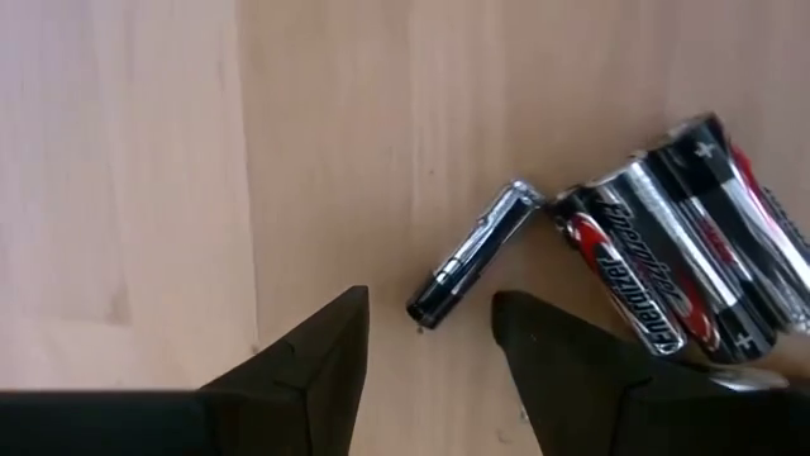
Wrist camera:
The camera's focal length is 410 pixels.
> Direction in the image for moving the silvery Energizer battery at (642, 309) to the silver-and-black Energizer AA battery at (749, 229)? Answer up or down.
up
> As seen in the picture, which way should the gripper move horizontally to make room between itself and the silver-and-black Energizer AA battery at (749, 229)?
left
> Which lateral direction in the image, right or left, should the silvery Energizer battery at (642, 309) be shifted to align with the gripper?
left
